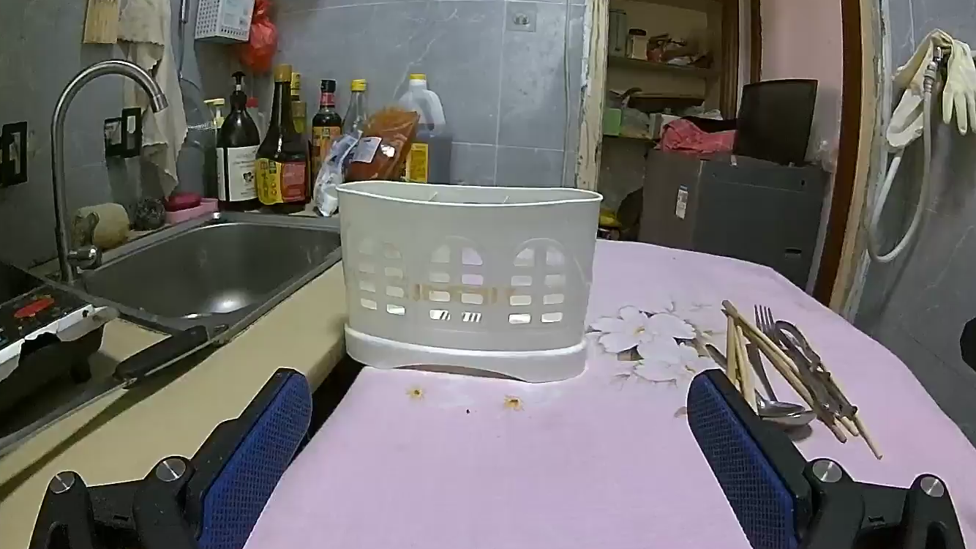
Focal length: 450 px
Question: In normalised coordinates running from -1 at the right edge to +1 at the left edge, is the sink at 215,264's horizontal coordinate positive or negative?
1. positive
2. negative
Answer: 1

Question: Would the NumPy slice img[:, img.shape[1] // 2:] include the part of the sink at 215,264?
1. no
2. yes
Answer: 1

